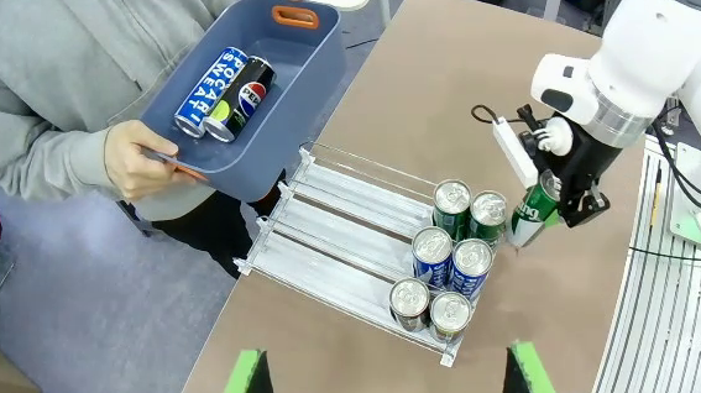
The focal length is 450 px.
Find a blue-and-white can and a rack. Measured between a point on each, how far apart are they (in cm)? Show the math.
Blue-and-white can: pixel (474, 256), depth: about 55.6 cm
Rack: pixel (346, 218), depth: about 74.7 cm
Offset in the image plane: about 18.5 cm
Depth offset = 74.7 - 55.6 = 19.1 cm
Distance = sqrt(offset in the image plane^2 + depth offset^2) = sqrt(18.5^2 + 19.1^2) = 26.6 cm
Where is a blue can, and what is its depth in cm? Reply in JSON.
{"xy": [231, 61], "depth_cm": 56.9}
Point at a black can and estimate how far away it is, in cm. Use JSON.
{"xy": [251, 85], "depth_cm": 55.7}
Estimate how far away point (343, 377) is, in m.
0.64
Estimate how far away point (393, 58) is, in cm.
89.8
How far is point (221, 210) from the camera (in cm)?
90.2
